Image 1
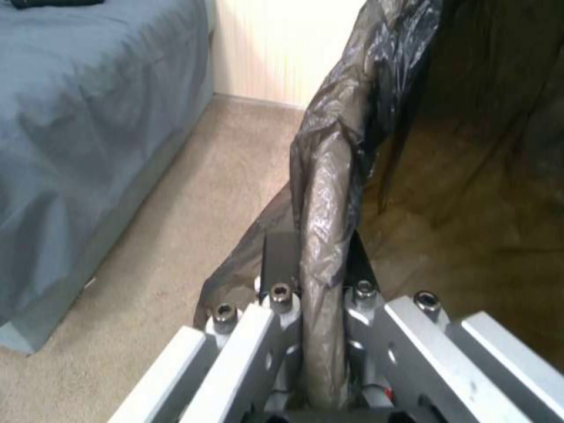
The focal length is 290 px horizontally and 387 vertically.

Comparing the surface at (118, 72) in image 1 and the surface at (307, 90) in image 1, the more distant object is the surface at (307, 90) in image 1.
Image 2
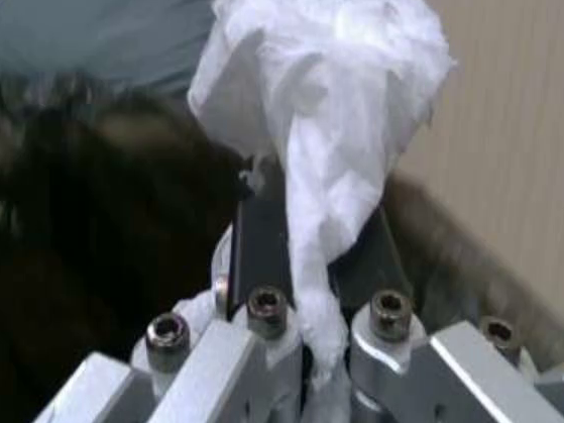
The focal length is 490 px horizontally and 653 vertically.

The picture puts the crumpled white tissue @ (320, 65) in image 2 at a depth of 0.120 m.
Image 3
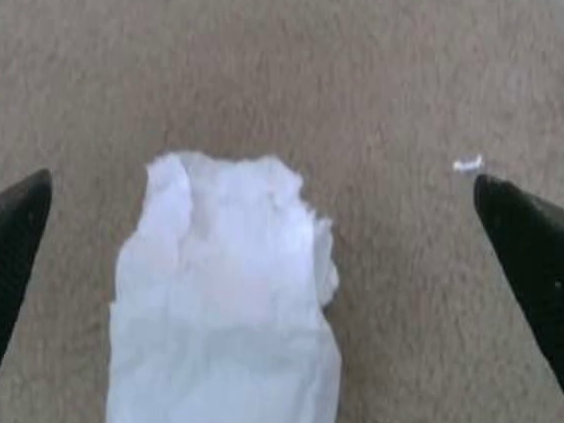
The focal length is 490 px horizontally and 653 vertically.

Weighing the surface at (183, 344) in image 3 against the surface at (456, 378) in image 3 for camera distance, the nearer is the surface at (183, 344) in image 3.
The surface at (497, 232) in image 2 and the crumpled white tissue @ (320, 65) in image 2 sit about 0.794 m from each other.
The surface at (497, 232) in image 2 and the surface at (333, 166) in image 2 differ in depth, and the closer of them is the surface at (333, 166) in image 2.
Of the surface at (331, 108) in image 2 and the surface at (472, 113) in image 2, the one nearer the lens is the surface at (331, 108) in image 2.
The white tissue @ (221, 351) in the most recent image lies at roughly 0.164 m from the camera.
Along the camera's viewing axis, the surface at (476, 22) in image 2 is 0.802 m out.
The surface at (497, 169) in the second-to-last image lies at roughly 0.818 m from the camera.
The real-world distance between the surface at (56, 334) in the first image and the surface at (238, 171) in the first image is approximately 0.466 m.
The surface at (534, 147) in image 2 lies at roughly 0.780 m from the camera.
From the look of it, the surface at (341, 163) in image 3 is 0.218 m from the camera.
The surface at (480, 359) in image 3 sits 0.195 m from the camera.
